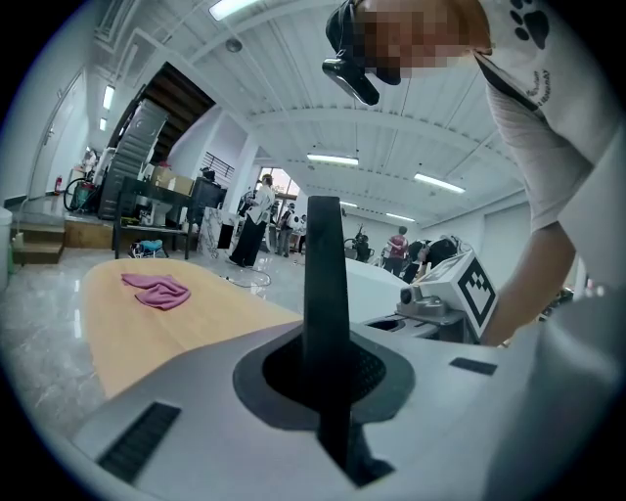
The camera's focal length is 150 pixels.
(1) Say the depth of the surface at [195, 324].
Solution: Approx. 0.27 metres
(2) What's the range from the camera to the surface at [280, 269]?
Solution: Approx. 2.79 metres
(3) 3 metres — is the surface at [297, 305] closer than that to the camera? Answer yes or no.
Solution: Yes
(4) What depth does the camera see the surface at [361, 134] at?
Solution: Approx. 2.31 metres
